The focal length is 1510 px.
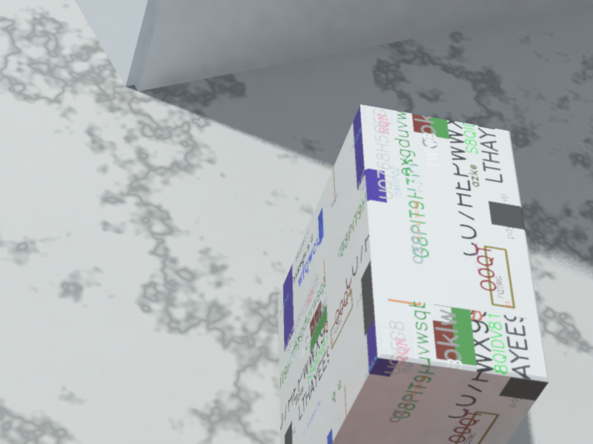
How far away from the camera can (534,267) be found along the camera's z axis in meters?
0.560

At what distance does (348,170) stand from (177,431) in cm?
10.0

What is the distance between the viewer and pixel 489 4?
0.634 m

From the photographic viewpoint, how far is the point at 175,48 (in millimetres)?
555

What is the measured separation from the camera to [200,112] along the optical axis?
0.565 meters

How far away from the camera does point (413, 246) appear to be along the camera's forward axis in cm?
41.5

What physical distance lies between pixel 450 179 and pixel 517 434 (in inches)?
4.51

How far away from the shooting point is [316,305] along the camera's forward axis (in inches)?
18.13

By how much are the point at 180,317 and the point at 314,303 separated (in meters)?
0.059

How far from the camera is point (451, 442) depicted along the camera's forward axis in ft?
1.375

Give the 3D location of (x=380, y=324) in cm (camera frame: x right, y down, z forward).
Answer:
(2.2, 2.7, 39.4)

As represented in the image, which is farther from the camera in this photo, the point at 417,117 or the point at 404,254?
the point at 417,117

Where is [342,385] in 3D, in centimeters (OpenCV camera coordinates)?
(1.3, 4.5, 41.7)

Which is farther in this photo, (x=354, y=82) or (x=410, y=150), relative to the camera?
(x=354, y=82)

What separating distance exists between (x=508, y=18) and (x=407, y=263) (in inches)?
10.52

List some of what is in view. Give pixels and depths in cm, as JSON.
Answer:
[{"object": "box", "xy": [412, 292], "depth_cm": 40.4}]

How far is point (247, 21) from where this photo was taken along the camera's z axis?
1.846 feet
